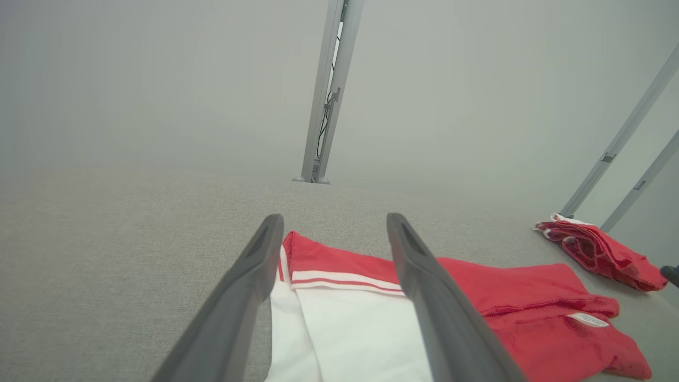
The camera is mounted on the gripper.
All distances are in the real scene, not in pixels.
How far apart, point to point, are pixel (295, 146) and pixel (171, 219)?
44.7 cm
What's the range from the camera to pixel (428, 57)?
64.7 cm
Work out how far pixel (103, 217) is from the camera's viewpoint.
28.2 cm
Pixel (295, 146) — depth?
70.7 cm
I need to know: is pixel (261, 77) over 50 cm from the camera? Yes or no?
Yes
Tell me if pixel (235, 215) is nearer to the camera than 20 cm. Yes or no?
No
